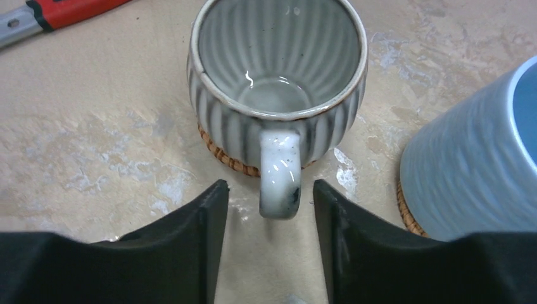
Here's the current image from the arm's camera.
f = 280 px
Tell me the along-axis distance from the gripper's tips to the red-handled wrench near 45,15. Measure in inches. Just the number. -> 5.5
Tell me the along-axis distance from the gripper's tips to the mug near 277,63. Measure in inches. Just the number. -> 3.4
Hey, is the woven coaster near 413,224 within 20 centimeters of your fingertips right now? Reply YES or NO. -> YES.
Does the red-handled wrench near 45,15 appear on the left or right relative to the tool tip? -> left
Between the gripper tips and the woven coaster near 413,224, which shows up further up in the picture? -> The gripper tips.
